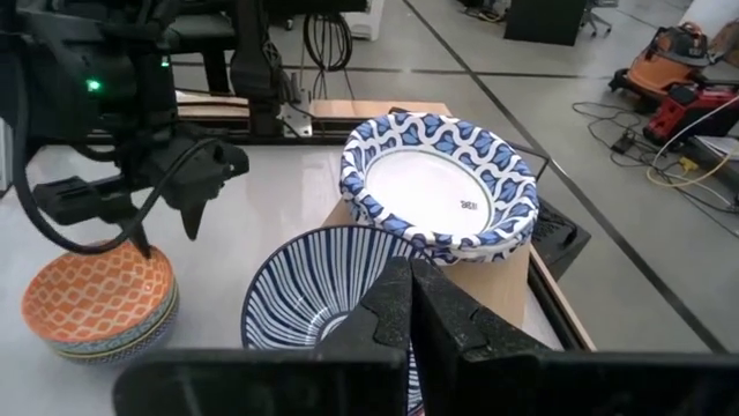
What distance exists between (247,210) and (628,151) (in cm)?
314.0

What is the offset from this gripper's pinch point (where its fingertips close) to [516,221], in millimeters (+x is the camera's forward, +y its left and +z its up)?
(204, -109, 9)

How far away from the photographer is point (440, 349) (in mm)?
70

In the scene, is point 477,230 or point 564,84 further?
point 564,84

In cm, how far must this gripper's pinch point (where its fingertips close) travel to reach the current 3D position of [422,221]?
24.8

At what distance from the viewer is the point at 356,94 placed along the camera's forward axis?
291.8 cm

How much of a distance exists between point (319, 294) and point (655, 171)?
10.514 feet

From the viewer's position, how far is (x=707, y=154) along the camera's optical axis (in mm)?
2657

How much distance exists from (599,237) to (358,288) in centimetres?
221.7

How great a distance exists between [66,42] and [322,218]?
386mm

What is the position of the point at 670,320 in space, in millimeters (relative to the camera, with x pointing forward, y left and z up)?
(1709, -1367, -508)

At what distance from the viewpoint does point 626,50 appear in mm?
4388

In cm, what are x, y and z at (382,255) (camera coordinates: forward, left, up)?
(26.1, -0.6, -3.2)

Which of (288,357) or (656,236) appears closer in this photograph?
(288,357)

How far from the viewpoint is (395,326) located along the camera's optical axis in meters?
0.07

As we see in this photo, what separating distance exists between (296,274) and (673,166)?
3.40m

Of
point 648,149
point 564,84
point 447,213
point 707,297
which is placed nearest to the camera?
point 447,213

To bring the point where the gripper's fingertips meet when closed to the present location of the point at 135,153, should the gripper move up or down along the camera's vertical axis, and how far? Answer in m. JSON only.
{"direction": "up", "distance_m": 0.066}

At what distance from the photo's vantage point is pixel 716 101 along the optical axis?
267.4 centimetres

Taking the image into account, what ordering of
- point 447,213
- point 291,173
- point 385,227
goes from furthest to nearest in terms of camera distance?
point 291,173 > point 447,213 > point 385,227

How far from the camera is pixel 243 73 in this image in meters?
0.60

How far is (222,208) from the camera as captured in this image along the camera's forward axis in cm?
57.1

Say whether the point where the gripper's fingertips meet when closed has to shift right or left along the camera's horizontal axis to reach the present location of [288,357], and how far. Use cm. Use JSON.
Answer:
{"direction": "left", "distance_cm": 1.9}

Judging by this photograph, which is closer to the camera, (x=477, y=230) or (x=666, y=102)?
(x=477, y=230)

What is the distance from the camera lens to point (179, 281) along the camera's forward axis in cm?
47.2

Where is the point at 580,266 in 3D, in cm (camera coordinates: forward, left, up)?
(188.9, -104.6, -28.3)

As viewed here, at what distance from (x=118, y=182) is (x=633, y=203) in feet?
9.03
